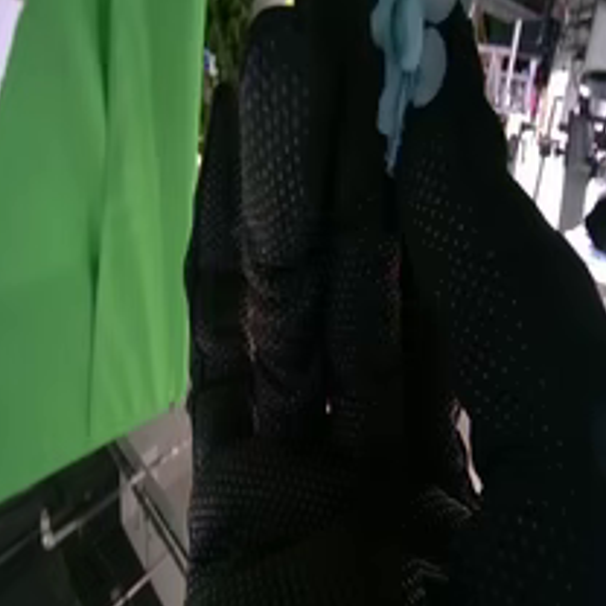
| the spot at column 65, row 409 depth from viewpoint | 101.5 cm |
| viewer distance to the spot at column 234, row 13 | 153.3 cm |
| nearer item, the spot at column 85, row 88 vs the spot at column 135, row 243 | The spot at column 85, row 88 |
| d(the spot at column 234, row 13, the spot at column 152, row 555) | 246.4 cm |
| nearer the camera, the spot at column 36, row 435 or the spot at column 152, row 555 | The spot at column 36, row 435 |
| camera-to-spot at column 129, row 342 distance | 108.2 cm |
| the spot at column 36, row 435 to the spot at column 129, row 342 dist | 28.3 cm |
